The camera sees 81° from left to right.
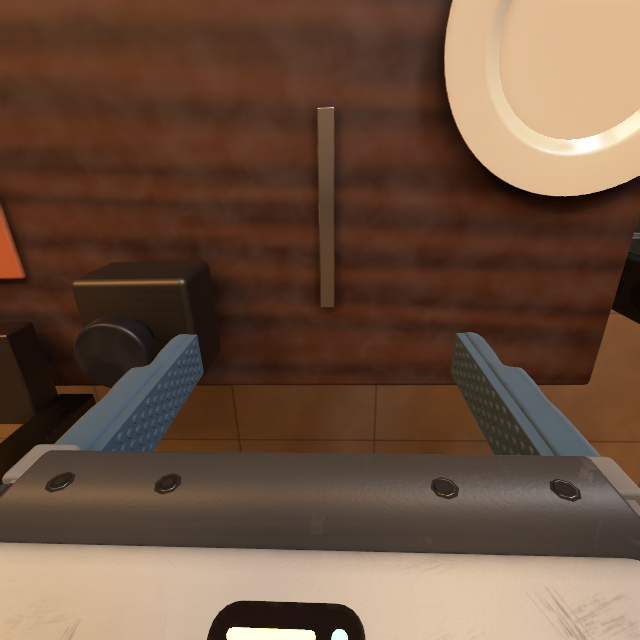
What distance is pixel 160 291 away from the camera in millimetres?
365

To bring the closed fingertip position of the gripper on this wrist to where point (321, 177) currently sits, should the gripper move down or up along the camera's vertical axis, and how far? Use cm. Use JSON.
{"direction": "up", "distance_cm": 17.0}

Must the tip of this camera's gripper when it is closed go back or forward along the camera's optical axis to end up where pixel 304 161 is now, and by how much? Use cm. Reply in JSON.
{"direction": "forward", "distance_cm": 24.3}

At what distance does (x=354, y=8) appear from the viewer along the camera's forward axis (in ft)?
1.155

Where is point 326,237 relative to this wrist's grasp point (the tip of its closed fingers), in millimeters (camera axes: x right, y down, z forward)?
(6, -110, 266)

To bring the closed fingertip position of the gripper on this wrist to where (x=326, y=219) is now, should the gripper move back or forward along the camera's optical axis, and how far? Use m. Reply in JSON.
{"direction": "forward", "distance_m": 0.258}

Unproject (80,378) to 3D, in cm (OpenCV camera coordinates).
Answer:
(-34.2, 8.3, 52.9)

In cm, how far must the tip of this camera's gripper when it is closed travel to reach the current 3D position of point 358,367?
34.8

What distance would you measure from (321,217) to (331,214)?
0.012 meters

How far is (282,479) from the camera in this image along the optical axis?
6.9 centimetres

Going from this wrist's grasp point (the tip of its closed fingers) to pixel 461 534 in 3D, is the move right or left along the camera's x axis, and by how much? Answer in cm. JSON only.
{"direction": "right", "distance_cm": 2.0}

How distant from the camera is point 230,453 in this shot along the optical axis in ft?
0.248

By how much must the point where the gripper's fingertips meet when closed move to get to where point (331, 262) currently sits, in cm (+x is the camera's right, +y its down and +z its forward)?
(1.2, -8.3, 27.7)

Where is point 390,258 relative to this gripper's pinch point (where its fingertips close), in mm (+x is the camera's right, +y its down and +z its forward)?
(83, -89, 281)

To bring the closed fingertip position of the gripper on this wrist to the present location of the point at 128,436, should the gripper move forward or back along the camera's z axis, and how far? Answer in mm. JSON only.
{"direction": "back", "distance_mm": 55}

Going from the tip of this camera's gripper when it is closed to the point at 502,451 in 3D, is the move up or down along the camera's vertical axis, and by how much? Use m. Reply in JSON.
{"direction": "down", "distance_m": 0.024}

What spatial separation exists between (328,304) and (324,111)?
0.211 m

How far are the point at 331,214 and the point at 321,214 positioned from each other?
0.037 feet

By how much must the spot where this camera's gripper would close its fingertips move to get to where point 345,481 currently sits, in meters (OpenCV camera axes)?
(0.003, 0.015, -0.095)

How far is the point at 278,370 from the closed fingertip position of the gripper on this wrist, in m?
0.357
